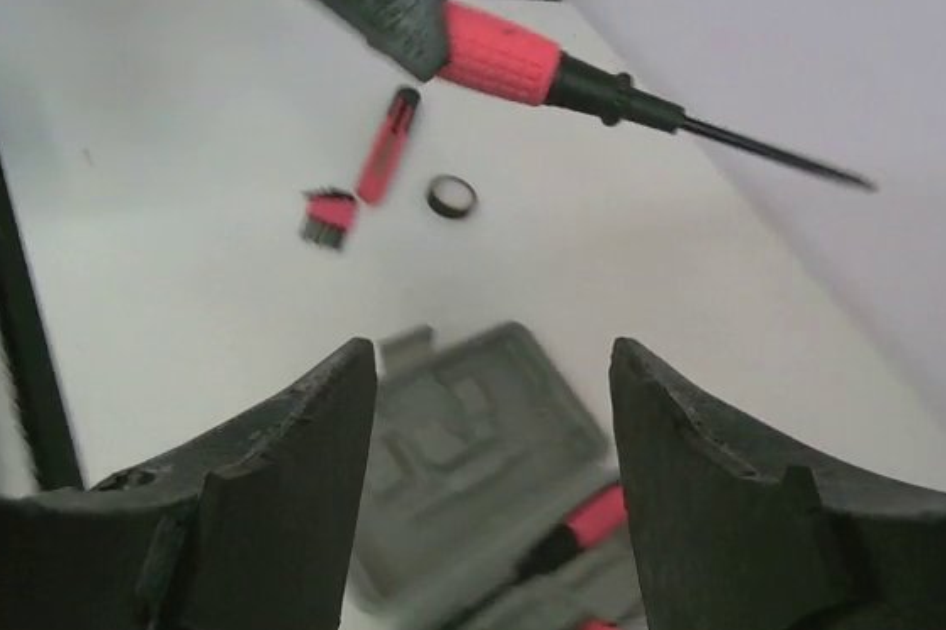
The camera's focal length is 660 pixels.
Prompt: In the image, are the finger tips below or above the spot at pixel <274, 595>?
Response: The finger tips appear above the spot at pixel <274, 595> in the image.

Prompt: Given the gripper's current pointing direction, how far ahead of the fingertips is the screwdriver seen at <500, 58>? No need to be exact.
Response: Roughly 3 inches ahead of the tips.

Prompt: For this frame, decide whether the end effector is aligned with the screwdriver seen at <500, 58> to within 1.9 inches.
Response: yes

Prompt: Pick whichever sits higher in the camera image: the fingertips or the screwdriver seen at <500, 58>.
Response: In the camera image, the screwdriver seen at <500, 58> appears higher than the fingertips.

